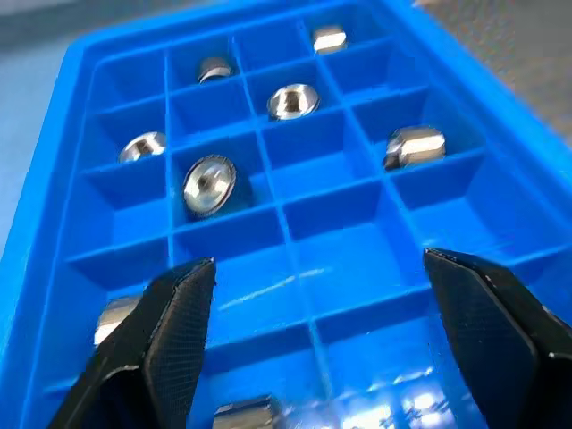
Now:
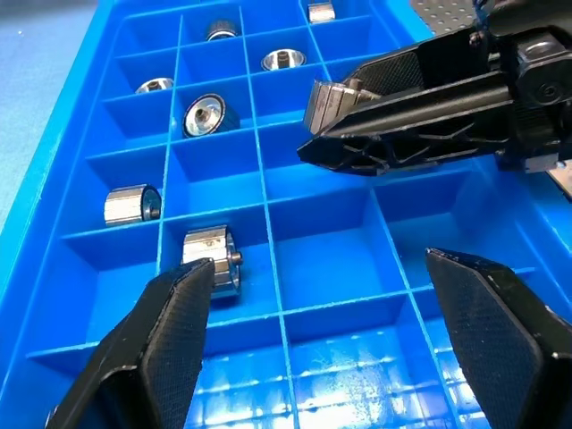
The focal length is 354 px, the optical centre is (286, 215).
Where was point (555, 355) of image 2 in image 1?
on the gripper
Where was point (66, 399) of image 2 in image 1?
on the gripper
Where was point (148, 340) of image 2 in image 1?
on the gripper
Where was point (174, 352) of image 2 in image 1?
on the gripper
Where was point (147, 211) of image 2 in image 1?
hidden
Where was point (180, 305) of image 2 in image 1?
on the gripper
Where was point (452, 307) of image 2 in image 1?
on the gripper
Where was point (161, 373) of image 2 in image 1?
on the gripper
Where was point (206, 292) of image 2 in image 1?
on the gripper
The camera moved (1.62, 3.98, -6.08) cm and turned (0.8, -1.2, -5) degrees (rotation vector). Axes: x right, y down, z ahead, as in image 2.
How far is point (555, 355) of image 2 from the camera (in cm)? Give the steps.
Match in image 1: it moves with the camera, so can't triangulate
Depth by eye ≈ 5.7 cm
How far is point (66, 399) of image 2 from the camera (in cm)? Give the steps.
Match in image 1: it moves with the camera, so can't triangulate
Depth by eye ≈ 5.5 cm
